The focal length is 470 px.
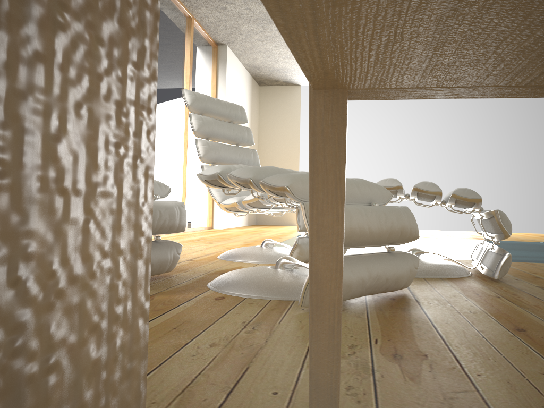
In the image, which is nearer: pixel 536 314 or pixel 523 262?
pixel 536 314

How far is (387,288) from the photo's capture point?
1.50m

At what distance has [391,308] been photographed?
136 centimetres

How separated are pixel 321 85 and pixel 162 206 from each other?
4.63ft

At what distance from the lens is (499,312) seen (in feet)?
4.41

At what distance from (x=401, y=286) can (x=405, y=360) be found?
0.68 metres

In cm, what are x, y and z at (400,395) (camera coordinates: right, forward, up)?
(20, 72, -31)

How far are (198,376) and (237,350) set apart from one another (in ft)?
0.51

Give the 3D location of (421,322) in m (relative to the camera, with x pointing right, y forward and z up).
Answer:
(0.38, 1.20, -0.34)

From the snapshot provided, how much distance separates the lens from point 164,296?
147 cm

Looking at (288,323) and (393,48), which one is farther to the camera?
(288,323)

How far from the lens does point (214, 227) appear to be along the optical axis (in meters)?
6.19

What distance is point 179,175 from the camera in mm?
5072

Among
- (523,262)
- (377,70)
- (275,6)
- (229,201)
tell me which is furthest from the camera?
(523,262)

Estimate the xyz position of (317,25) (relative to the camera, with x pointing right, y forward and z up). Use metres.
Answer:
(0.03, 0.28, 0.10)

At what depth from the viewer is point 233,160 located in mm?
2848

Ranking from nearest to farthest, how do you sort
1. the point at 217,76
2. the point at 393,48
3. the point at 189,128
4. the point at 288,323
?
the point at 393,48 → the point at 288,323 → the point at 189,128 → the point at 217,76

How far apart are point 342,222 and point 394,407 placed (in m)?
0.39

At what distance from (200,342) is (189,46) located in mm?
4791

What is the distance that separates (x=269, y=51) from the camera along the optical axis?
648 cm

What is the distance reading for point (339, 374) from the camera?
1.44ft

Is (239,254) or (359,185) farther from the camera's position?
(239,254)

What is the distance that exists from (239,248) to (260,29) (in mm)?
3797
